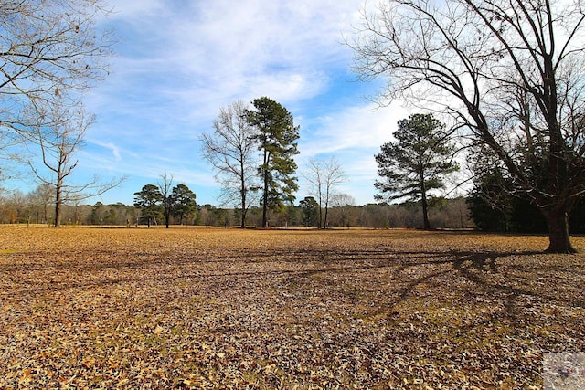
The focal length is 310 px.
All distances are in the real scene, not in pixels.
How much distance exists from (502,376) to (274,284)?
4.08 m

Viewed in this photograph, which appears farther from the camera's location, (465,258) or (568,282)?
(465,258)

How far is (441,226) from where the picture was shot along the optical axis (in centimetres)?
4062

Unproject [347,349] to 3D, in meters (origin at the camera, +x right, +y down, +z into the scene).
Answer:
(0.60, 1.69, 3.35)

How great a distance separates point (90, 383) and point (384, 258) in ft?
25.7

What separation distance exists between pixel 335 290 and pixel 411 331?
1995 millimetres

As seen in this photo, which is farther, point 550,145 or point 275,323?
point 550,145

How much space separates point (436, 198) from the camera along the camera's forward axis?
2598 centimetres

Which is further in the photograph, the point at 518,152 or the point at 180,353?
the point at 518,152

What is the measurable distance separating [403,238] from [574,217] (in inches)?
508

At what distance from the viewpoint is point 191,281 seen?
638cm

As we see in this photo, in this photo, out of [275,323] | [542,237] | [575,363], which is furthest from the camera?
[542,237]

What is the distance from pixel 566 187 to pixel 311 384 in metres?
9.84

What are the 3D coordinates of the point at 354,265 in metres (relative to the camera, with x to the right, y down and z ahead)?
(1.64, 1.87, 8.15)

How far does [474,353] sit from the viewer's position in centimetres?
321

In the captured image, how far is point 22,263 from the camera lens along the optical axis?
25.3 ft

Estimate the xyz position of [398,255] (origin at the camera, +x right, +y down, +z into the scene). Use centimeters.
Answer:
(337, 193, 979)

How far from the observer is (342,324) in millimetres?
4023

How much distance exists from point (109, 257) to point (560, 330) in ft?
33.5

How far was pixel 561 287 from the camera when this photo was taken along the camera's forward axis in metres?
5.48

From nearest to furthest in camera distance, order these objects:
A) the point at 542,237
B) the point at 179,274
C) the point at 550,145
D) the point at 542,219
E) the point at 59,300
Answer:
the point at 59,300
the point at 179,274
the point at 550,145
the point at 542,237
the point at 542,219

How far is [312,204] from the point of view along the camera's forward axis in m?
48.4

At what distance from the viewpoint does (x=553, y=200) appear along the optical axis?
9.35m
